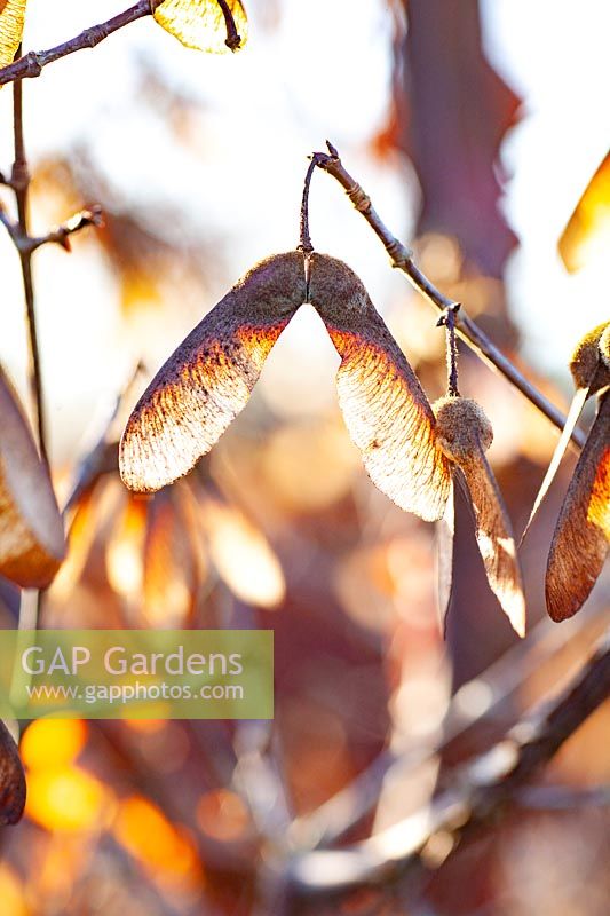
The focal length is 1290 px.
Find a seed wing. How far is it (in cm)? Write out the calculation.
Pixel: (208, 376)
Edges: (128, 486), (298, 254)
Size in pixels = sqrt((298 - 128)**2 + (486 - 254)**2) = 288 px
Real size ~ 3.7 cm
Depth = focal length * real size / size in pixels = 1290 * 3.7 / 288 = 16.6 cm
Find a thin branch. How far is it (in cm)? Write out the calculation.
Pixel: (28, 269)
Edges: (17, 80), (45, 462)
Size in pixels = sqrt((45 - 17)**2 + (462 - 80)**2) = 383 px
Real size ~ 6.8 cm
Depth = focal length * real size / size in pixels = 1290 * 6.8 / 383 = 22.9 cm
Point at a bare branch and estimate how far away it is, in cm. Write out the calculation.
Pixel: (436, 294)
Edges: (315, 152), (580, 445)
Size in pixels = sqrt((580 - 315)**2 + (445 - 152)**2) = 395 px
Real size ~ 6.0 cm
Depth = focal length * real size / size in pixels = 1290 * 6.0 / 395 = 19.6 cm
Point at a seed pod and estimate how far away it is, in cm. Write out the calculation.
Pixel: (380, 395)
Edges: (323, 255), (433, 519)
Size in pixels = sqrt((433 - 323)**2 + (519 - 255)**2) = 286 px
Real size ~ 3.8 cm
Depth = focal length * real size / size in pixels = 1290 * 3.8 / 286 = 17.1 cm
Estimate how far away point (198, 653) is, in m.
0.313
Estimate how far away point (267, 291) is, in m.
0.169
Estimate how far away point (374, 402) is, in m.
0.172
